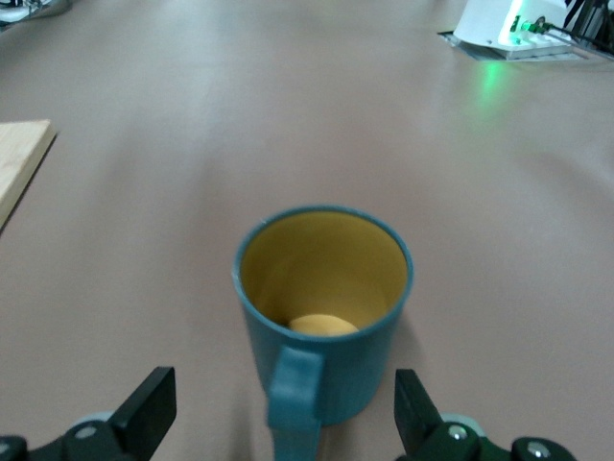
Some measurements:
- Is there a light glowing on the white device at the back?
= Yes, it is glowing green.
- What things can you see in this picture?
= I can see a mug, the two gripper fingers, the edge of a pale wooden board, and a white device with a green light and cables, all around a plain tabletop.
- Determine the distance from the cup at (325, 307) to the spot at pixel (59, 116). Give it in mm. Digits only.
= 463
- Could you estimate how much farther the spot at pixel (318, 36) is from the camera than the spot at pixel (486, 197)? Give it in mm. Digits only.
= 428
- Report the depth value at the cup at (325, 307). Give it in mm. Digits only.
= 252
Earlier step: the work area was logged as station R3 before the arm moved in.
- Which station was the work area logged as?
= Station R3
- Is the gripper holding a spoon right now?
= No, it isn't.
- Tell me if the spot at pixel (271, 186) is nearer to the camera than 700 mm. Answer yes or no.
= Yes.
